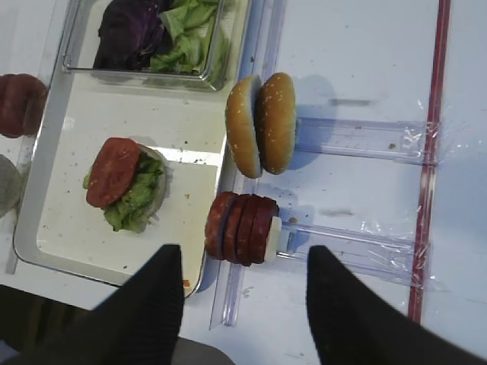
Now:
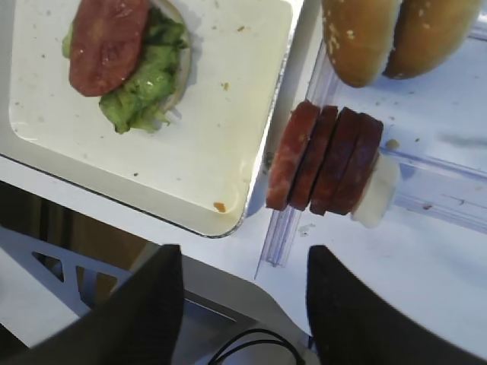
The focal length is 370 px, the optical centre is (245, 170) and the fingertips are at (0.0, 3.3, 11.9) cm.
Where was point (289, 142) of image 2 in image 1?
[215, 208]
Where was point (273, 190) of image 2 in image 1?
[208, 238]
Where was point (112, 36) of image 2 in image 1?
[117, 169]
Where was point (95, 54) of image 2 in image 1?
[105, 181]
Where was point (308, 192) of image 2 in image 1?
[233, 243]
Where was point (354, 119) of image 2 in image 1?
[257, 198]
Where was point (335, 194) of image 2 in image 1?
[249, 242]
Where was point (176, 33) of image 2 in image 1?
[156, 165]
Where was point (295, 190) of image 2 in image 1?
[224, 242]
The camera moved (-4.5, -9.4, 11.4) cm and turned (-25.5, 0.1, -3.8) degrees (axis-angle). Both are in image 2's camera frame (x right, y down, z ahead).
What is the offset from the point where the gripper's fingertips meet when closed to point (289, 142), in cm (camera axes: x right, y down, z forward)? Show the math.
Same point in image 1: (215, 208)
Lens distortion: small
Without the rotation = (215, 208) rotated by (25.5, -0.1, 3.8) degrees = (216, 36)
Parallax in y = 36 - 142 = -106 px
Pixels from centre = 36 - 170 = -134 px
Depth = (focal length * move down - pixels from centre * move ahead) / parallax = (370 * (-9.4) - (-134) * 11.4) / (-106) = (-3478 - (-1527.6)) / (-106) = -1950.4 / (-106) = 18.4 cm
Right of the camera = (x - centre x) * depth / focal length = (289 - 245) * 18.4 / 370 = 2.2 cm
Down from the camera = (y - centre y) * depth / focal length = (142 - 170) * 18.4 / 370 = -1.4 cm
From the fingertips = (right, down, depth) - fingertips = (2.2, -1.4, 18.4) - (0.0, 3.3, 11.9) = (2.2, -4.7, 6.5) cm
Between the fingers? no
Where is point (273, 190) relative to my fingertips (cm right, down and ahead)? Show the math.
Same point in image 1: (208, 238)
Lens distortion: small
Without the rotation = (208, 238) rotated by (25.5, -0.1, 3.8) degrees = (208, 68)
Parallax in y = 68 - 190 = -122 px
Pixels from centre = 68 - 170 = -102 px
Depth = (focal length * move down - pixels from centre * move ahead) / parallax = (370 * (-9.4) - (-102) * 11.4) / (-122) = (-3478 - (-1162.8)) / (-122) = -2315.2 / (-122) = 19.0 cm
Right of the camera = (x - centre x) * depth / focal length = (273 - 245) * 19.0 / 370 = 1.4 cm
Down from the camera = (y - centre y) * depth / focal length = (190 - 170) * 19.0 / 370 = 1.0 cm
From the fingertips = (right, down, depth) - fingertips = (1.4, 1.0, 19.0) - (0.0, 3.3, 11.9) = (1.4, -2.3, 7.1) cm
Between the fingers? no
